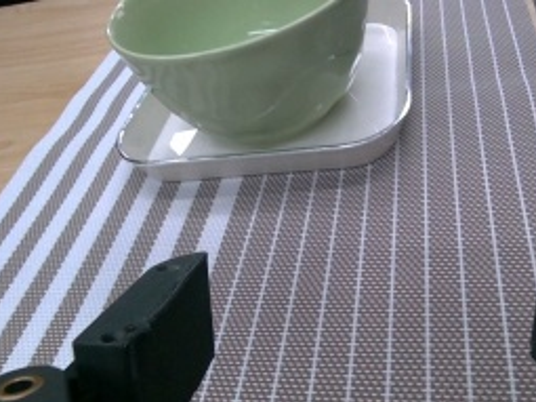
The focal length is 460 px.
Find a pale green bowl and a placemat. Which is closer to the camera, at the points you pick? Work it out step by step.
Pale green bowl: at (244, 62), depth ≈ 17.2 cm
Placemat: at (377, 398), depth ≈ 14.7 cm
Depths: 14.7 < 17.2
Closer to the camera: placemat
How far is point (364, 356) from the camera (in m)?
0.16
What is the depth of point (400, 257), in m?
0.18
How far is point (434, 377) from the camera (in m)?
0.15
